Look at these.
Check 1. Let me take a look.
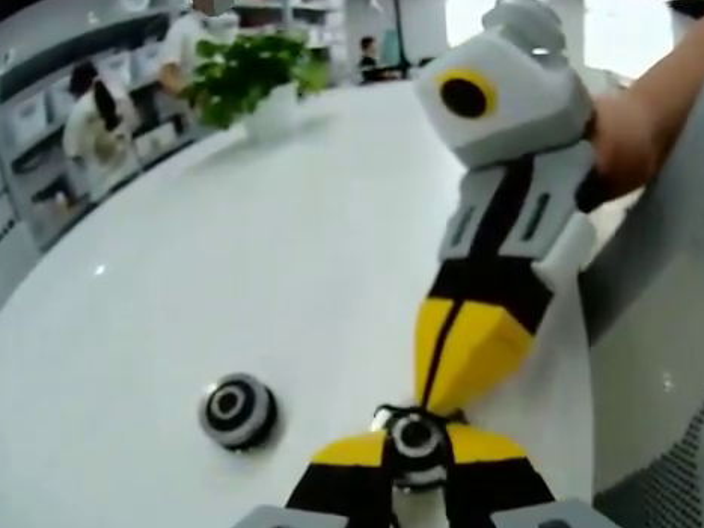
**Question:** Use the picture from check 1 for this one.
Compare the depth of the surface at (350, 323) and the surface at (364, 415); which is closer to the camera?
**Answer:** surface at (364, 415)

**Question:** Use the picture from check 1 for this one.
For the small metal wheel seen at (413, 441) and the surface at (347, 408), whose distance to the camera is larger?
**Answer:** surface at (347, 408)

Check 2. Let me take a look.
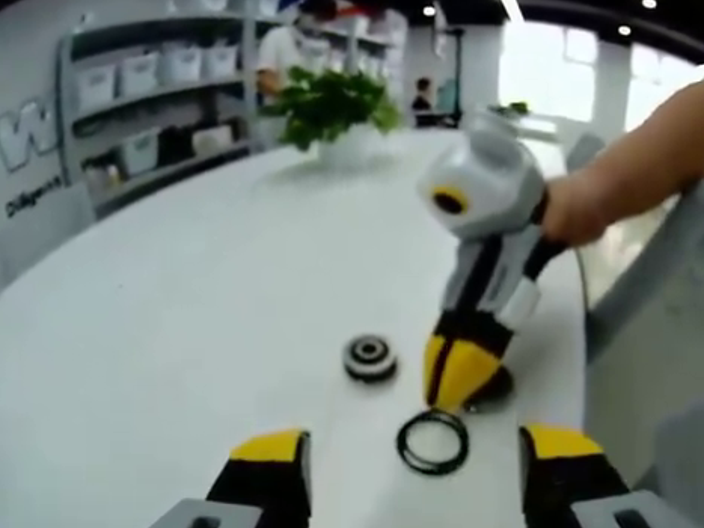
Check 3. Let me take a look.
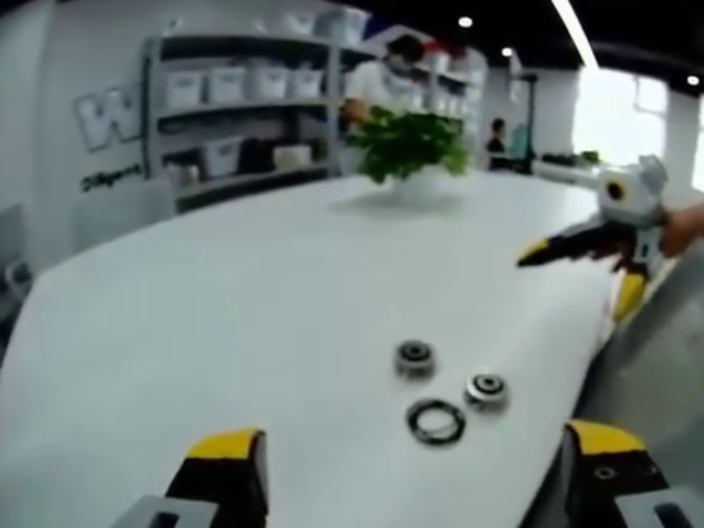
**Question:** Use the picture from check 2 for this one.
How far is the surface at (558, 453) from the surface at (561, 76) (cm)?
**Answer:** 527.7

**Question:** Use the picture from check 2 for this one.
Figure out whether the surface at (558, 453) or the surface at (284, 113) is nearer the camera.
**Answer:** surface at (558, 453)

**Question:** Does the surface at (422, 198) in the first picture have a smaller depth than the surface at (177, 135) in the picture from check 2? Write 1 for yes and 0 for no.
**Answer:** 1

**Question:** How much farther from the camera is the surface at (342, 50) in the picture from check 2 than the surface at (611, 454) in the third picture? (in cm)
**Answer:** 295.6

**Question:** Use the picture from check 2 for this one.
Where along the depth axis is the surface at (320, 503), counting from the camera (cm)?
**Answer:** 15.4

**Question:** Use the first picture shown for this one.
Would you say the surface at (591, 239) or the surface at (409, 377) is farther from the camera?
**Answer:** surface at (409, 377)

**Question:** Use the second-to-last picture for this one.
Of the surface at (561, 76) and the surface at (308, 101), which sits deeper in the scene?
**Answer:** surface at (561, 76)

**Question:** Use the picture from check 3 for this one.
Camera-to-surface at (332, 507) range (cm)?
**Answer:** 18.1

